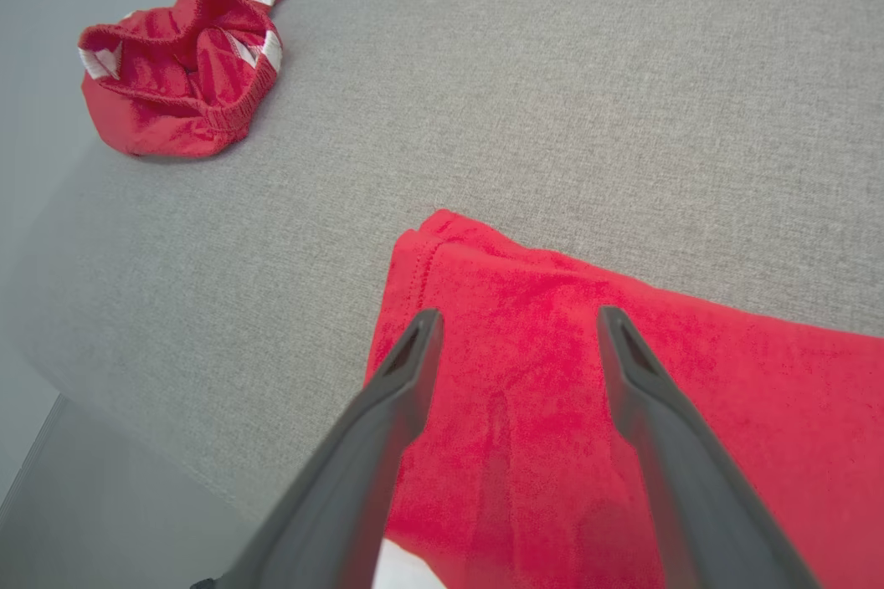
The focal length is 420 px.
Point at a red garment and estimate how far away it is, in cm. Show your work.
Pixel: (182, 64)
Opposite edges: (85, 71), (277, 71)
Size in the image = 277 - 85 = 192 px
Real size ~ 14.6 cm
Depth = focal length * real size / size in the image = 420 * 14.6 / 192 = 31.9 cm
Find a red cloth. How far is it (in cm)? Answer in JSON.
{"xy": [836, 407], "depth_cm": 12.8}
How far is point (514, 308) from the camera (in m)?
0.162
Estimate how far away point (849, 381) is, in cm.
12.9
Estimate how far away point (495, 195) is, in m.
0.222
